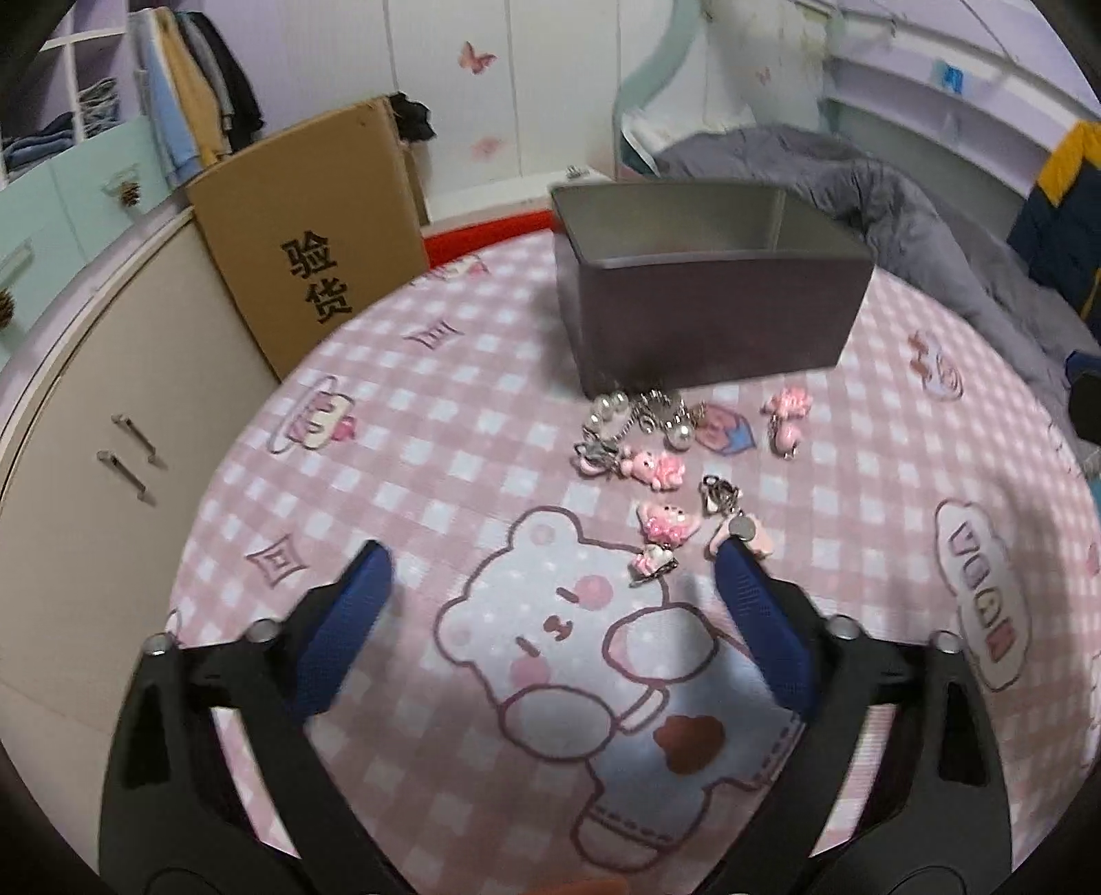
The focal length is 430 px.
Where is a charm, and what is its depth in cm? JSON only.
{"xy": [659, 470], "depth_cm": 15.5}
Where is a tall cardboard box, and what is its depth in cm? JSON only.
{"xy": [307, 222], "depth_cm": 66.8}
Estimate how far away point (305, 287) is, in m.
0.768
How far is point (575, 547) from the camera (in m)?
0.142
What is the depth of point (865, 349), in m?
0.197
